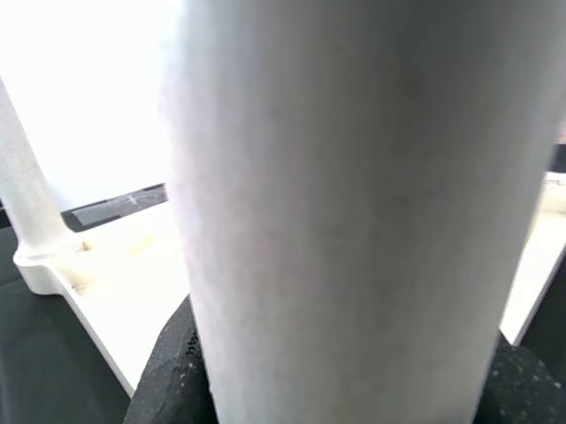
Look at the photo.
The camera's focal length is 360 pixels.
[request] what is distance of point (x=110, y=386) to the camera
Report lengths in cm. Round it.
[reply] About 21 centimeters.
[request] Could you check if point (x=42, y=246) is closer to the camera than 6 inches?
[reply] No.
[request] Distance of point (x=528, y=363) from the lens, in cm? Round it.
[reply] About 6 centimeters.
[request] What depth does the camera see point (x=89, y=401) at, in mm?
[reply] About 198 millimeters.
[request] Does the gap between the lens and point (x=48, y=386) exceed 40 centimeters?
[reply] No.
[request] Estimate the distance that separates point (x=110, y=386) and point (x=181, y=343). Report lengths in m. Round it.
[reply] About 0.18 meters.
